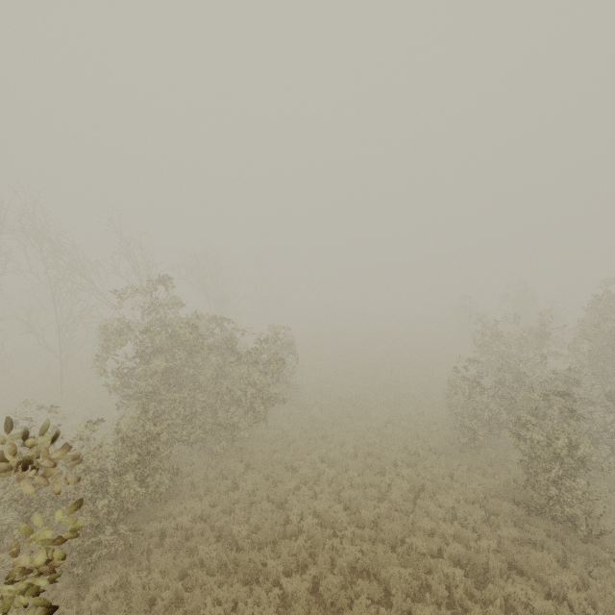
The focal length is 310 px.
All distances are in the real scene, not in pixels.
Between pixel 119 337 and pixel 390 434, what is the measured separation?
12647 millimetres

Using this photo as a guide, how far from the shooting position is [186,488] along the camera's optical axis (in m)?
11.7

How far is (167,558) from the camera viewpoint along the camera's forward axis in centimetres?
830

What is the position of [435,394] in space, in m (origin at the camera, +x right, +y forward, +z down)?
(8.49, 20.36, 5.76)

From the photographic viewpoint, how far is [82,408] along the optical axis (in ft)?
60.3

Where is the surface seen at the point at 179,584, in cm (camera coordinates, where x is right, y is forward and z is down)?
(-327, 784, 706)

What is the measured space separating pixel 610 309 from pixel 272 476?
1625cm

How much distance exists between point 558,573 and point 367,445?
774 cm

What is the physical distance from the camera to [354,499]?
1089 centimetres

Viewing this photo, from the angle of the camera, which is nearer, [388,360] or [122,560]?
[122,560]

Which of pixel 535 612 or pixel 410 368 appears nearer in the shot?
pixel 535 612

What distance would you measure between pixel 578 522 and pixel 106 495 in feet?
44.1

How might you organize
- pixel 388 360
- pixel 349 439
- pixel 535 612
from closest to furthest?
1. pixel 535 612
2. pixel 349 439
3. pixel 388 360

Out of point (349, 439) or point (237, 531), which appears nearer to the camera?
point (237, 531)

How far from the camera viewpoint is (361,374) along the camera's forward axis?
80.2 ft

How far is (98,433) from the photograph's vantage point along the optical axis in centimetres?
1585

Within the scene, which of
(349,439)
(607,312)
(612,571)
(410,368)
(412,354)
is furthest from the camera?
(412,354)

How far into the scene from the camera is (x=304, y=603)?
289 inches

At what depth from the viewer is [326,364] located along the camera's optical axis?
93.2 ft

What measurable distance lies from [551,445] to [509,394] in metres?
4.10

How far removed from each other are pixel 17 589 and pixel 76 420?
58.1 ft

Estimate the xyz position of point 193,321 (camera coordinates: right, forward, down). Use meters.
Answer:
(-4.35, 11.75, 0.53)
